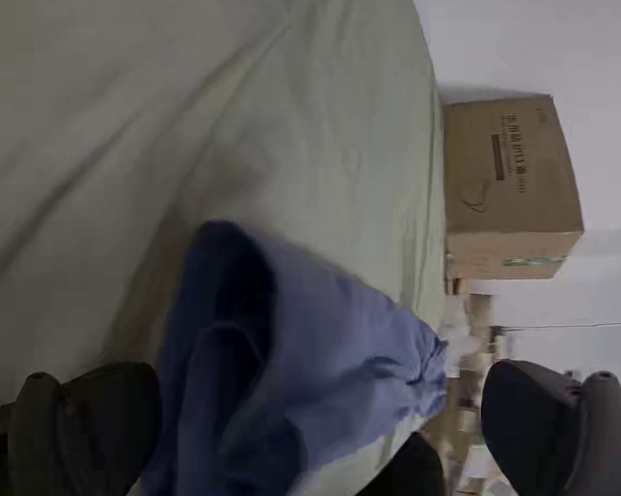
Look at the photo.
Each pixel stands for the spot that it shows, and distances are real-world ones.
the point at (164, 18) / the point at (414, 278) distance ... 49.0cm
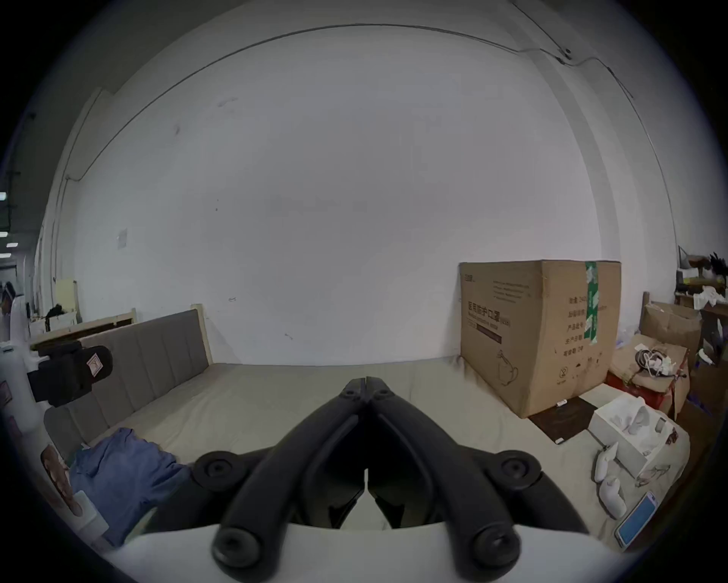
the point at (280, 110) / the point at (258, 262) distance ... 98.2cm
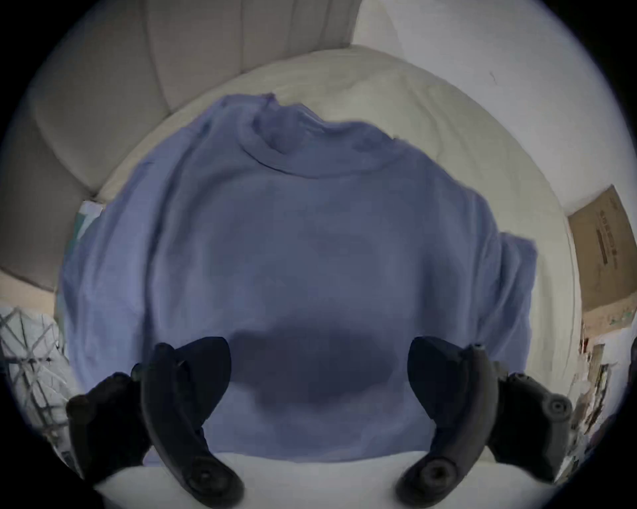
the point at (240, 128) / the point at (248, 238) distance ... 11.9cm
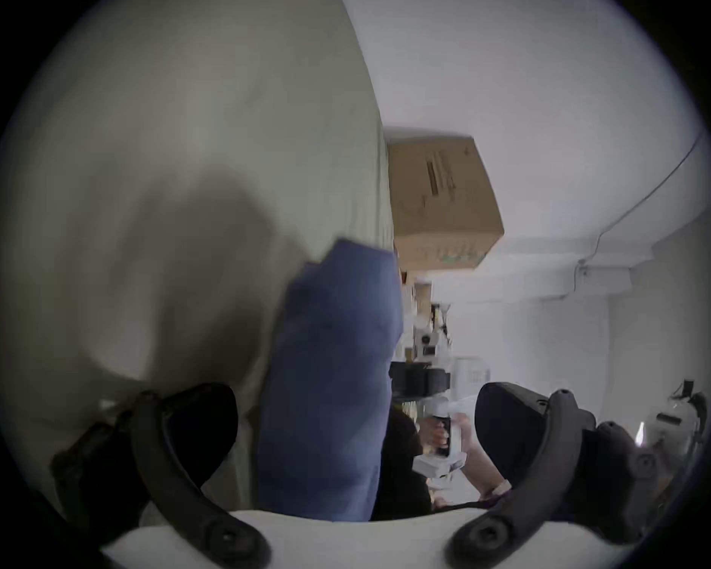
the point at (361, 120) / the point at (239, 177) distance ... 38.0cm
